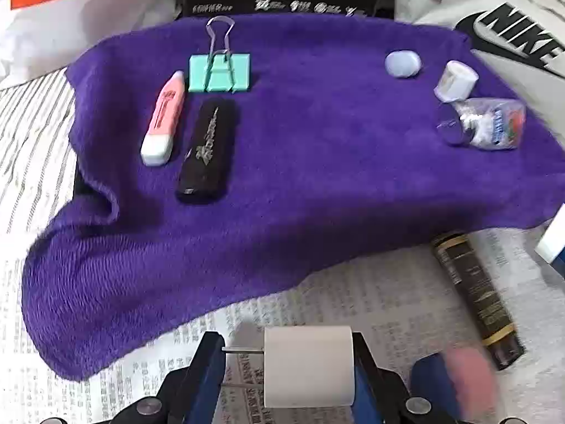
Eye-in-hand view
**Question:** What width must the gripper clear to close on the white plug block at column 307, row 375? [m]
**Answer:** 0.027

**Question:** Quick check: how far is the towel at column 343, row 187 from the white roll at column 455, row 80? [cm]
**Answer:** 15.8

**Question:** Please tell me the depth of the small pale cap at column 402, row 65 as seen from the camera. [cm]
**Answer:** 24.1

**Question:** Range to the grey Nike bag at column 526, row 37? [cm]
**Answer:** 22.5

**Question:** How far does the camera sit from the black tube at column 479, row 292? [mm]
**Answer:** 153

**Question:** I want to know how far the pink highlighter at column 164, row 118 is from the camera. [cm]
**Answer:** 18.0

